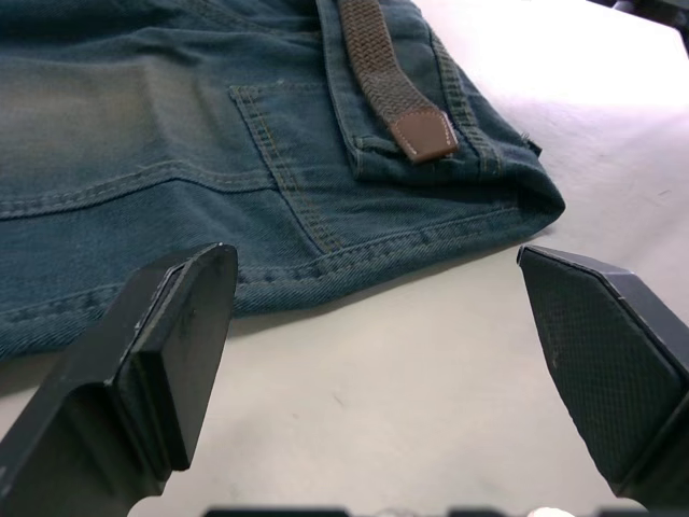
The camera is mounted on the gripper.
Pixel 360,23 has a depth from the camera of 25 cm.
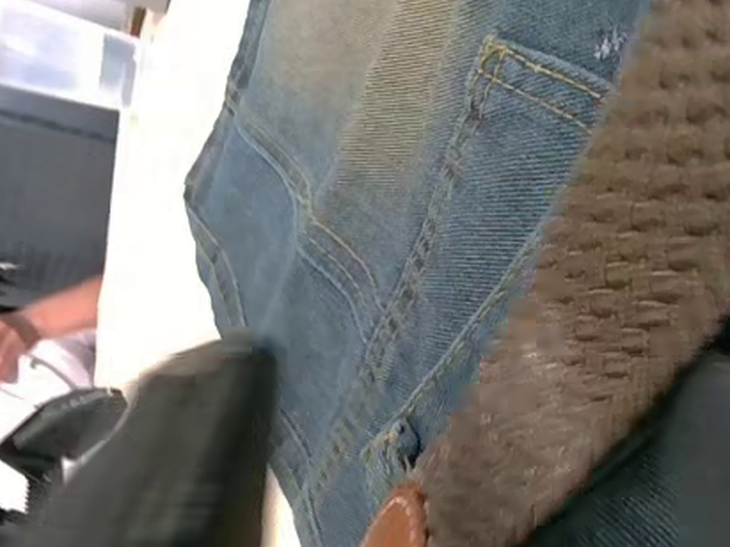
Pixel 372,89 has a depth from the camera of 21 cm.
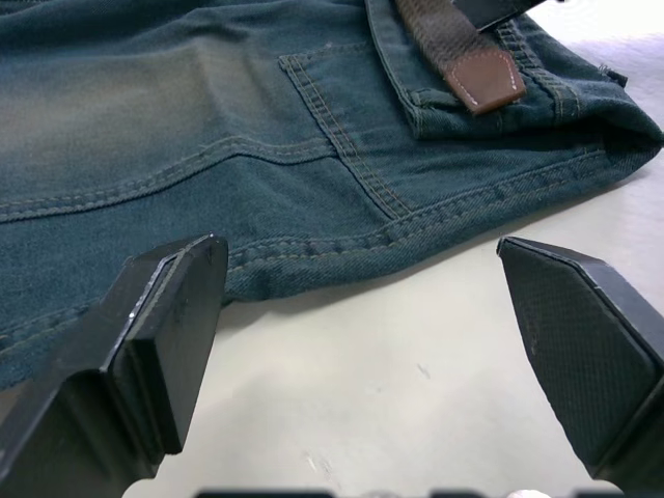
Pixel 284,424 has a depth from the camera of 13 cm.
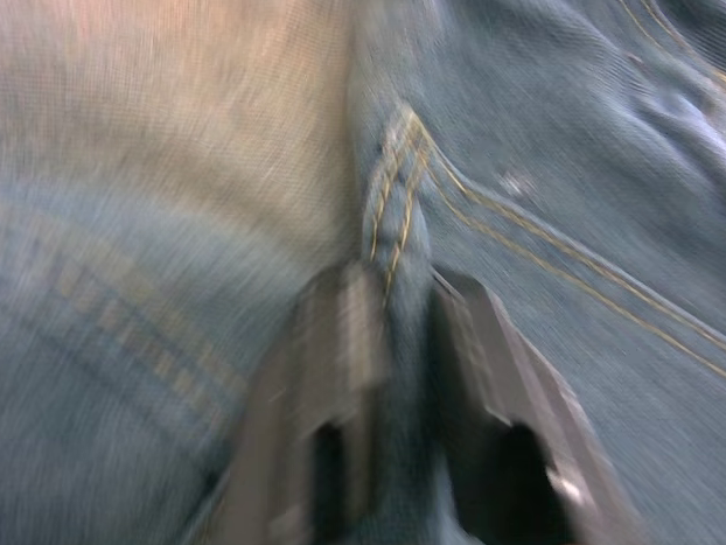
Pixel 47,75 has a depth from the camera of 10 cm.
